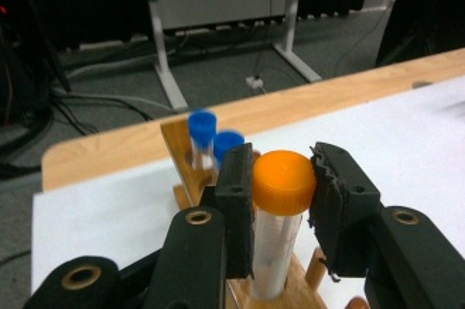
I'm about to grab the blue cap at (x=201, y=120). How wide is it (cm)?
Approximately 1.4 cm.
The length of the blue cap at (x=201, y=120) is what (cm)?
Approximately 2.1 cm.
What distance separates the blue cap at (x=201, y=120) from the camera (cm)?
Approximately 17.7 cm.
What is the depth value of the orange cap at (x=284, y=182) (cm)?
Approximately 9.0 cm.
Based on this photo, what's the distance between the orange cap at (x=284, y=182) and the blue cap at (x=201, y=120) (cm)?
Approximately 10.0 cm.
